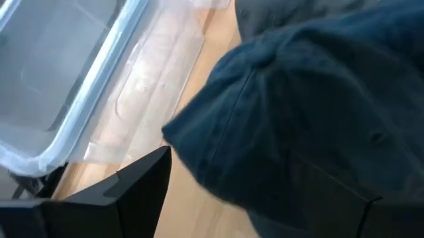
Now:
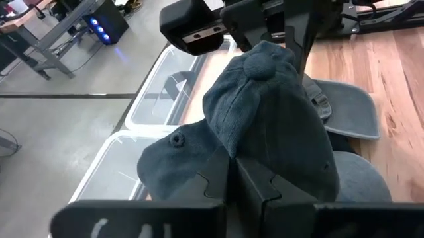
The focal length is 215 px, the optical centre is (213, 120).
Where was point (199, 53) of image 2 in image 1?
moved
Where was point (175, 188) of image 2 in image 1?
moved
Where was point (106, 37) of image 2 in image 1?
out of view
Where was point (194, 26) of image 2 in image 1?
moved
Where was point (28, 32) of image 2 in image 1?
out of view
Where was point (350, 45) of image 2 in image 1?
out of view
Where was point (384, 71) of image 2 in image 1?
out of view
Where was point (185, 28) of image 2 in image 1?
moved
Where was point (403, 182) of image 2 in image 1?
out of view
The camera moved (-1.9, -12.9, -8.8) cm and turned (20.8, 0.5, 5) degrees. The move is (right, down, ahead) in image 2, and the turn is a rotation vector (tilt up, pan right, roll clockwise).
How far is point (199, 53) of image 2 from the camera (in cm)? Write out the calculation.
Match in image 1: it moved, so can't triangulate
Depth ≈ 22.3 cm
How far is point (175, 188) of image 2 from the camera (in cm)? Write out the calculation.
Match in image 1: it moved, so can't triangulate
Depth ≈ 11.3 cm
